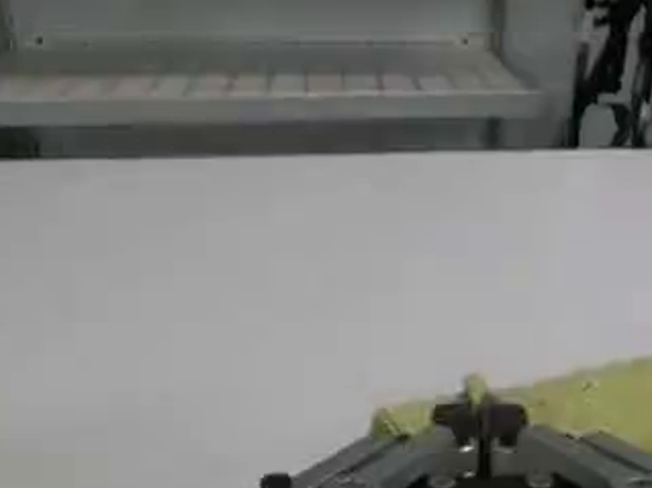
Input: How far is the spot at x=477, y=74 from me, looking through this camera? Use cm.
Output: 112.2
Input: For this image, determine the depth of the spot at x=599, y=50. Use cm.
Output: 122.6
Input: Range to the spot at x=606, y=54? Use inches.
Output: 47.6
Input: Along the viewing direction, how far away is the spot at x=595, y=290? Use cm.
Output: 36.3
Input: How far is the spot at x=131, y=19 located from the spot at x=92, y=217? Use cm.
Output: 94.1
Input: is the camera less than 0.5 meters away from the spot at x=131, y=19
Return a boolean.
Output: False
